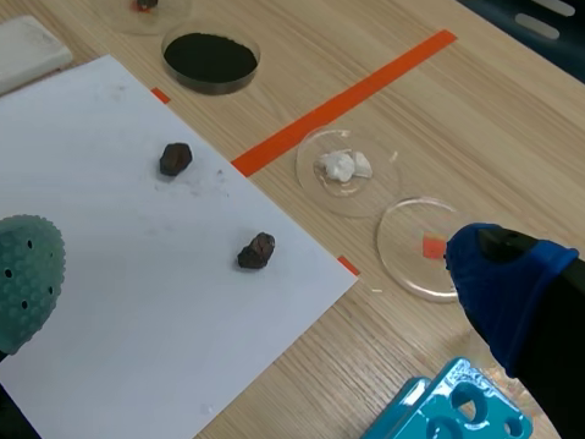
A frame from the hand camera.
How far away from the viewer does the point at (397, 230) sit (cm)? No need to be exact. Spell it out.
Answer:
thirty-eight centimetres
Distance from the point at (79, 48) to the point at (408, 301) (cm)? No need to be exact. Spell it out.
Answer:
thirty-six centimetres
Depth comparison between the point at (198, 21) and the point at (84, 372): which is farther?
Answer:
the point at (198, 21)
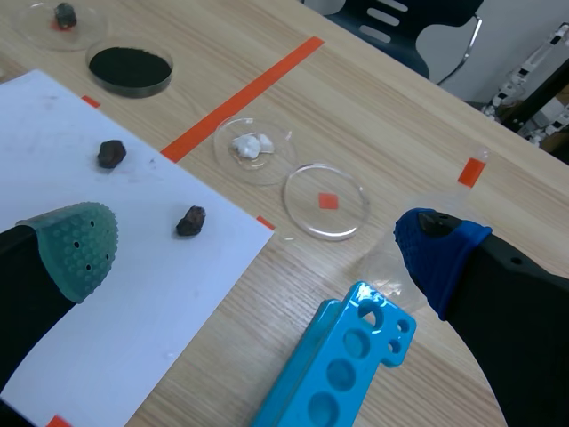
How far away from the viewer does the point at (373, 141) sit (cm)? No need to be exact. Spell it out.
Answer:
forty-four centimetres
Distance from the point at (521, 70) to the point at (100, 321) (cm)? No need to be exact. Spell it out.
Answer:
one hundred ninety-two centimetres
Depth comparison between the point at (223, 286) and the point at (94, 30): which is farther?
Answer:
the point at (94, 30)
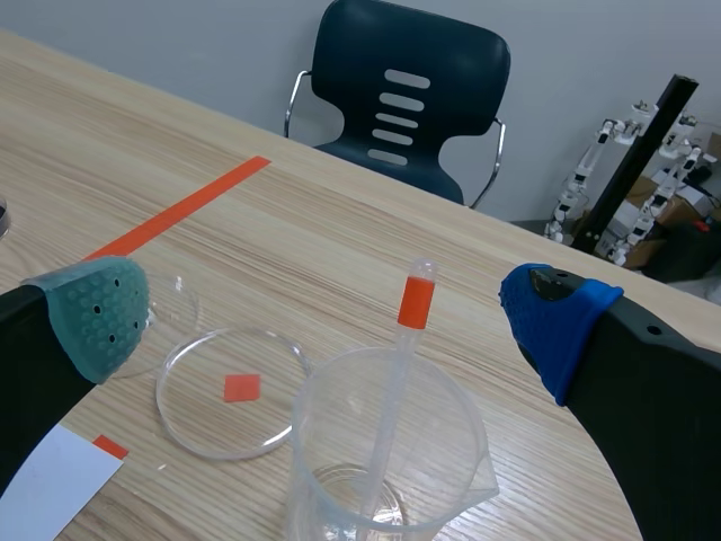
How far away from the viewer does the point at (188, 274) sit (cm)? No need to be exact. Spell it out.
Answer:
thirty-four centimetres
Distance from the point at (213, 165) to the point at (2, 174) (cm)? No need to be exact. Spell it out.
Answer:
eighteen centimetres
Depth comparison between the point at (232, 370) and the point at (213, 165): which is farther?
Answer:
the point at (213, 165)
